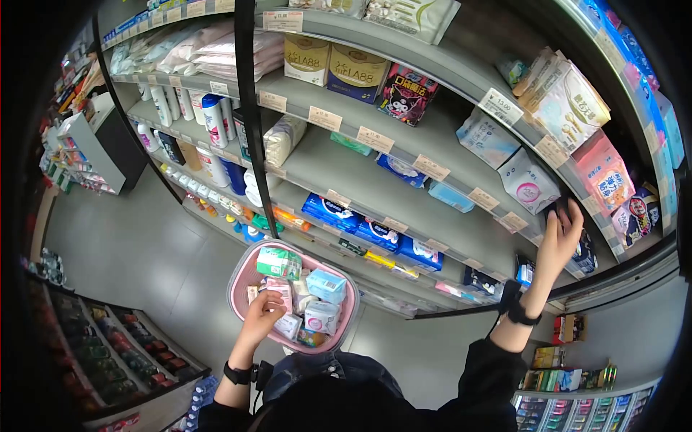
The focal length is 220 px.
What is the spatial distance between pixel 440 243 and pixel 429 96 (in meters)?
0.33

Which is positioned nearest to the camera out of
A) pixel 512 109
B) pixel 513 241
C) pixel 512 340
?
pixel 512 109

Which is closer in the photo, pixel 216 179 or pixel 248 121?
pixel 248 121

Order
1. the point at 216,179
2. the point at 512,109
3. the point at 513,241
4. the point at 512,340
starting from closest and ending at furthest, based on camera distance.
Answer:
the point at 512,109
the point at 512,340
the point at 513,241
the point at 216,179

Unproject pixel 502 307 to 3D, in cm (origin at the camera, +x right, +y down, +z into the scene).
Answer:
(28.4, 16.0, 34.7)

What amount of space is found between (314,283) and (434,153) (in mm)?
536

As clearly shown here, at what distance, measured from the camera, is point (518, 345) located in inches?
10.98

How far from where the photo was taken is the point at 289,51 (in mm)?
286

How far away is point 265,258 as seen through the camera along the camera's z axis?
640 mm

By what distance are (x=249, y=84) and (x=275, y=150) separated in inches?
6.98

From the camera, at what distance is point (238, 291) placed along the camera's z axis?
636mm

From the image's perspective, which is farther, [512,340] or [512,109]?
[512,340]

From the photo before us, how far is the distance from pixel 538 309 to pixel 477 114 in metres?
0.36

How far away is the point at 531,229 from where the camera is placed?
338 mm

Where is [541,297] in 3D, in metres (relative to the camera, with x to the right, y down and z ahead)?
(0.301, 0.118, 0.255)

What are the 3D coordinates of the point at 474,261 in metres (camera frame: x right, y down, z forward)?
(0.299, 0.090, 0.509)

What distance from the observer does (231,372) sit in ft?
0.98

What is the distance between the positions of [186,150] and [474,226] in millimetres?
997

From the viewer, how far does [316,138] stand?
54.5 cm

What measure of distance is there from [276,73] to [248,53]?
0.419 feet

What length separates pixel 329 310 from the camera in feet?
2.16

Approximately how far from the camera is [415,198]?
541mm
